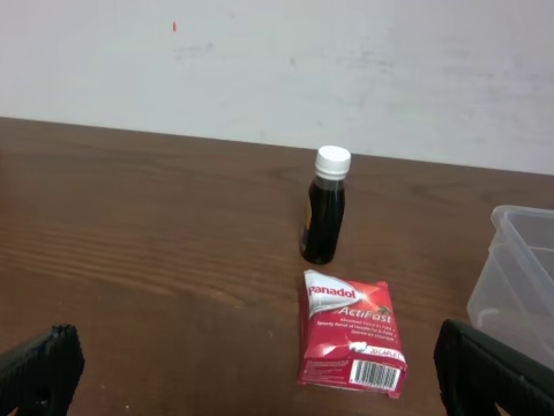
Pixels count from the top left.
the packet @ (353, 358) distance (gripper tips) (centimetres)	18.2
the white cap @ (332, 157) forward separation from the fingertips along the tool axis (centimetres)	23.4
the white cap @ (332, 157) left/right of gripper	right
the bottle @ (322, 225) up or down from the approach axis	down
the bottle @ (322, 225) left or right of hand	right
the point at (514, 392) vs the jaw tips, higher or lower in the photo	lower
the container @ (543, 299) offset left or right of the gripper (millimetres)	175 right
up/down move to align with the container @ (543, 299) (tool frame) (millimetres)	74 down
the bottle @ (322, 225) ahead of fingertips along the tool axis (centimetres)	23.3
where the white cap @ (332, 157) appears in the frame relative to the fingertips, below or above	above
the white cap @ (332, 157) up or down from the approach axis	down
